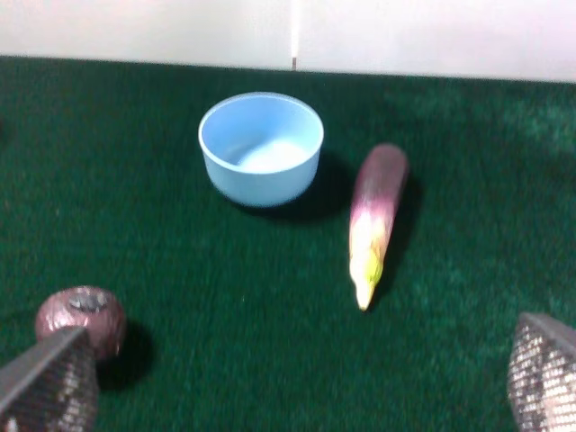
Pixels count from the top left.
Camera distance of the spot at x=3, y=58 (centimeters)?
66.9 cm
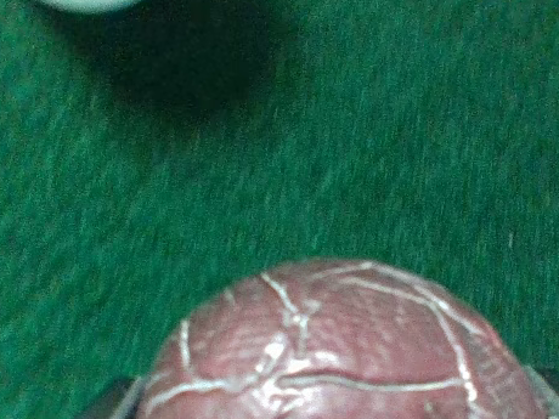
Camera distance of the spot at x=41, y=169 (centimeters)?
23.9 cm
